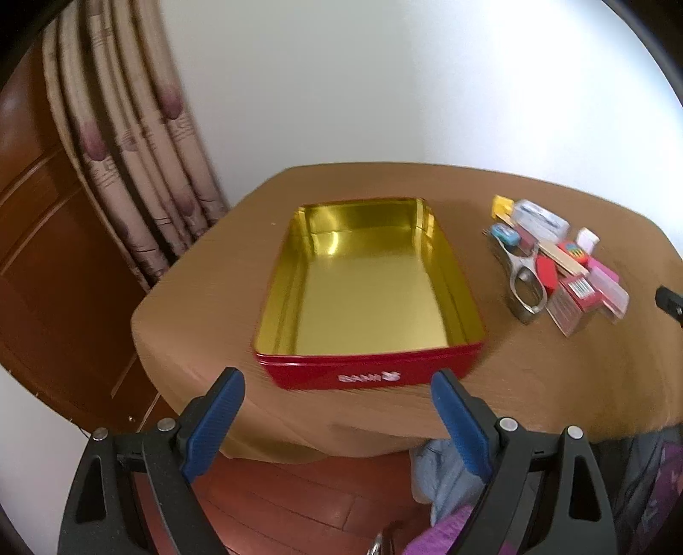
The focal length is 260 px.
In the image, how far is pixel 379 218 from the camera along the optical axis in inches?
13.67

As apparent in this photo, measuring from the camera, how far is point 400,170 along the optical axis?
20.81 inches

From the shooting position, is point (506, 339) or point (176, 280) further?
point (176, 280)

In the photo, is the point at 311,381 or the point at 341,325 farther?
the point at 341,325

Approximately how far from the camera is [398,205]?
330 mm

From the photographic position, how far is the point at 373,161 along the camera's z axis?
0.601m

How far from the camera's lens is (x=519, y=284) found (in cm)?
25.3

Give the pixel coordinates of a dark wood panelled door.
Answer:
[39,205]

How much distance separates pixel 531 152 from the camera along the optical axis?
42.3 cm

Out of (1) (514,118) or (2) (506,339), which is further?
(1) (514,118)

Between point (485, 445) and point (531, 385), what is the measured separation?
0.178m

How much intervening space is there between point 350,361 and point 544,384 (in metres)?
0.183

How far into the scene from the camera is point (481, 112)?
1.355 feet

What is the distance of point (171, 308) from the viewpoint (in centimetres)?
29.8

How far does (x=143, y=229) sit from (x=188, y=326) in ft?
1.748

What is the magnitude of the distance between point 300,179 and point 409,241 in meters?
0.356

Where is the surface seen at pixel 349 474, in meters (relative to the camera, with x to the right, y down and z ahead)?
(0.032, 0.492, 0.587)

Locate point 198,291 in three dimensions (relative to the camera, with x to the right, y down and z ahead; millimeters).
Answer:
(-184, 0, 312)
